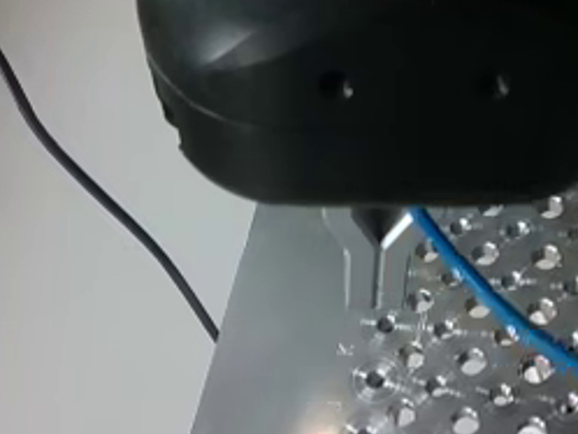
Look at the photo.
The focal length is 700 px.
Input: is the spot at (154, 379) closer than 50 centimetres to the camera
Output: no
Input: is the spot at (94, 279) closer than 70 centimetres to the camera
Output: no
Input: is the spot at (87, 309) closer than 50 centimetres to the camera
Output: no
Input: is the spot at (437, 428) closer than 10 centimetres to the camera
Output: no
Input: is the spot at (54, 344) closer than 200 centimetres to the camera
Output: yes
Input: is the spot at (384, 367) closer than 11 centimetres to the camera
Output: no
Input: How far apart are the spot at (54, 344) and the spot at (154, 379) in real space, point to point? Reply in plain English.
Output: It comes to 18.4 centimetres.
